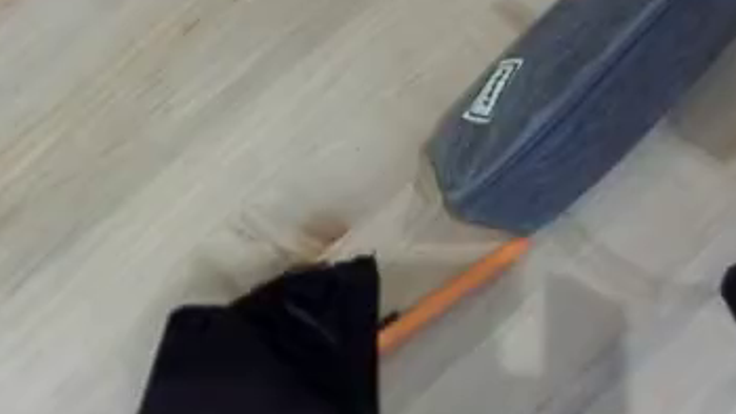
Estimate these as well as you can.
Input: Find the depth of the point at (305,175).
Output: 42.3 centimeters or so.
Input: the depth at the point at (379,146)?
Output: About 42.7 centimeters.
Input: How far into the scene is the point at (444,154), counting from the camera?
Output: The depth is 40.2 centimeters.
